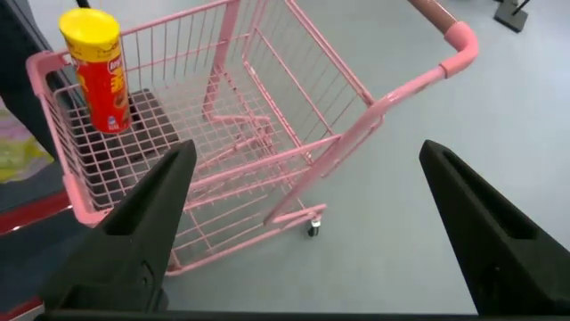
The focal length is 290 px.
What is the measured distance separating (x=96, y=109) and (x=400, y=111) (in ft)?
4.764

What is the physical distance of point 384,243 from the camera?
1.206 metres

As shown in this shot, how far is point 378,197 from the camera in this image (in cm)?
130.6

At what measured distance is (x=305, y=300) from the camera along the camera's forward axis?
1041 mm

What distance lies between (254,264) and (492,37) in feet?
7.817

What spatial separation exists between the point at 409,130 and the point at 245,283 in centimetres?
111.3

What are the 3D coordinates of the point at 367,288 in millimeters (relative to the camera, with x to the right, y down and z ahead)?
(311, 484, 1106)

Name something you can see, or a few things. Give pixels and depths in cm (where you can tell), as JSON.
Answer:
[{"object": "cart", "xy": [267, 134]}, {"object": "can", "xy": [96, 72], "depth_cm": 42.4}]

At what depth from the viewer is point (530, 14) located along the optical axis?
244.3 cm

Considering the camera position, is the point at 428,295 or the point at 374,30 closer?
the point at 428,295

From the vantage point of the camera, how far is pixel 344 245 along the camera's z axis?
116.4cm

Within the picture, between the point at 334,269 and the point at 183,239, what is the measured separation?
0.567m

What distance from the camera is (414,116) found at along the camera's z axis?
1596 mm

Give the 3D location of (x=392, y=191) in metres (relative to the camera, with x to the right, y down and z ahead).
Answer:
(0.491, 0.140, 1.339)

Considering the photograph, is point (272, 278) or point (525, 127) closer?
point (272, 278)

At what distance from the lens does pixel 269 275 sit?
3.460ft

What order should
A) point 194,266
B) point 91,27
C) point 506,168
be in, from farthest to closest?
1. point 506,168
2. point 194,266
3. point 91,27

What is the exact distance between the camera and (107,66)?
1.391 feet
